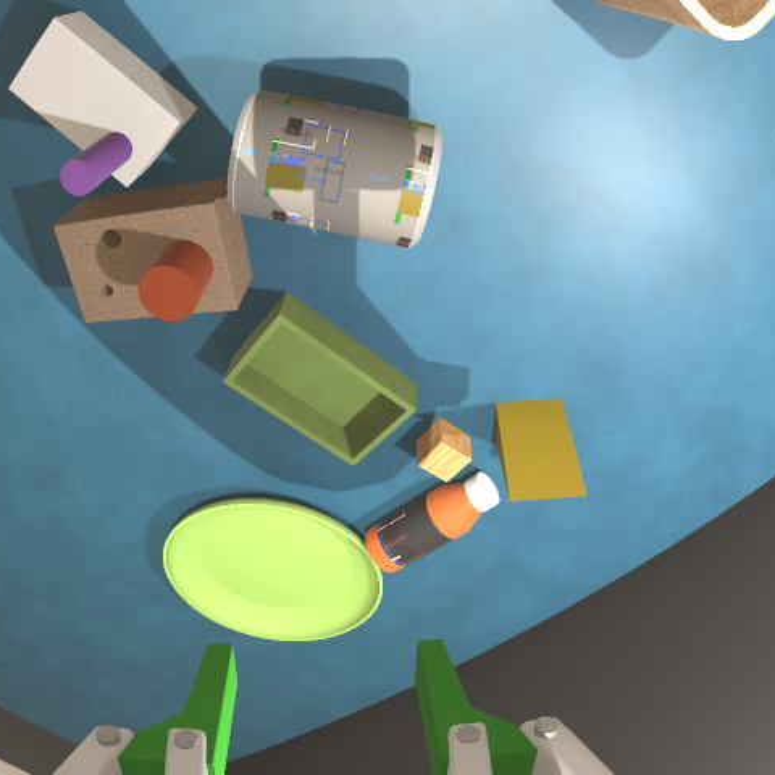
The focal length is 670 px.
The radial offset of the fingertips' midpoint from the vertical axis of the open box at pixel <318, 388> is 15 centimetres.
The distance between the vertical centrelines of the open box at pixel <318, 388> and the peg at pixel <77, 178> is 22 centimetres.
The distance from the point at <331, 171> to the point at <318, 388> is 20 centimetres.
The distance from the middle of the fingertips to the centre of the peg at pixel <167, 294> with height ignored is 13 centimetres.
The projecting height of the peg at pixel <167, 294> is 4 centimetres.
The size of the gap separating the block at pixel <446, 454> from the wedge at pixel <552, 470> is 2 centimetres.
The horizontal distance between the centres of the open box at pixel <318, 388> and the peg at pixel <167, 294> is 13 centimetres.
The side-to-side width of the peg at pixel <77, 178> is 2 centimetres.
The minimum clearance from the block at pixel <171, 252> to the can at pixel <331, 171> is 1 centimetre.
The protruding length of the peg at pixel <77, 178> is 6 centimetres.
